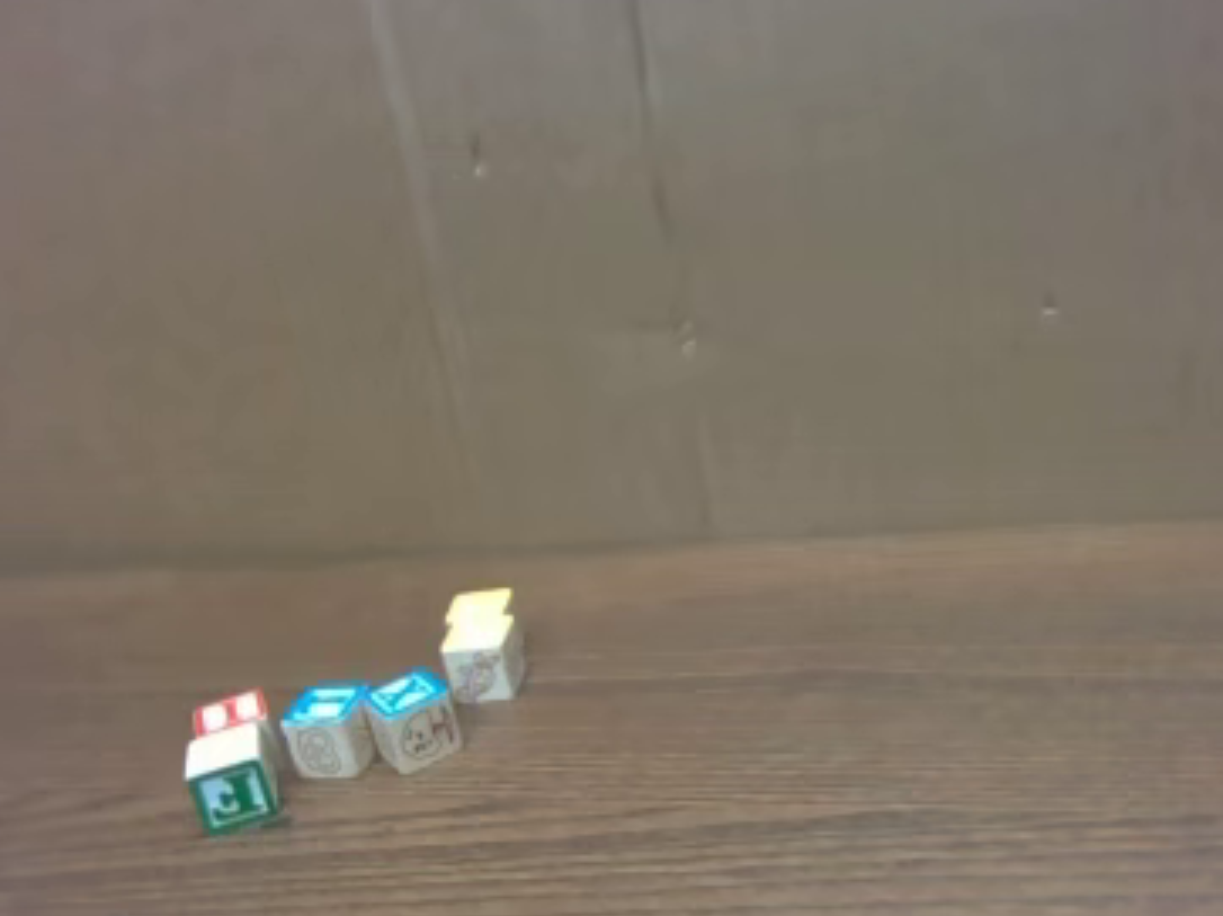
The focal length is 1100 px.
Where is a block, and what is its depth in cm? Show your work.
Pixel: (326, 721)
Opposite edges: (327, 687), (327, 775)
Size in the image = 775 − 687 = 88 px
Actual size ≈ 3.8 cm
Depth = focal length × actual size ÷ size in the image = 1100 × 3.8 ÷ 88 = 47.5 cm
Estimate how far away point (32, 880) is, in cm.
44.5
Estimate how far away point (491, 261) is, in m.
0.61
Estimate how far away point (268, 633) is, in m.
0.63
